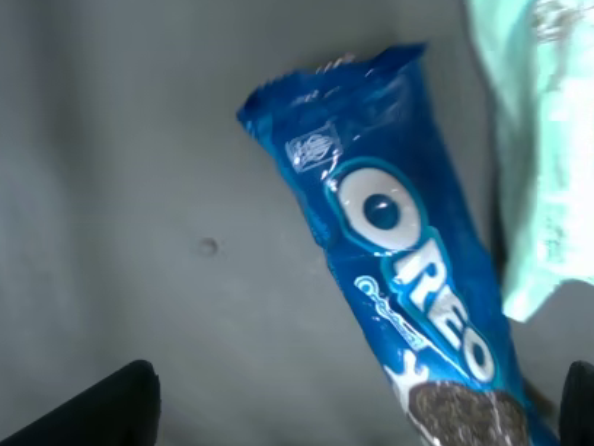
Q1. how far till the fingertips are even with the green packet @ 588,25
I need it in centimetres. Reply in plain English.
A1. Moving straight along its axis, the tool tip reaches the level of the green packet @ 588,25 after 8.2 centimetres.

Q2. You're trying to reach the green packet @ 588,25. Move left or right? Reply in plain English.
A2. With respect to the fingers, the green packet @ 588,25 is located on the right.

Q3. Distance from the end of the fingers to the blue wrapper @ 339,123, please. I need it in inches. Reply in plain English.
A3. The distance separating the blue wrapper @ 339,123 from the fingertips is 3.0 inches.

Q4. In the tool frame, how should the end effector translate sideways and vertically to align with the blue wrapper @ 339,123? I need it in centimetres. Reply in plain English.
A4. In the gripper's frame, pointing the fingers straight at the blue wrapper @ 339,123 calls for a shift of 0.3 centimetres to the left and 3.7 centimetres up.

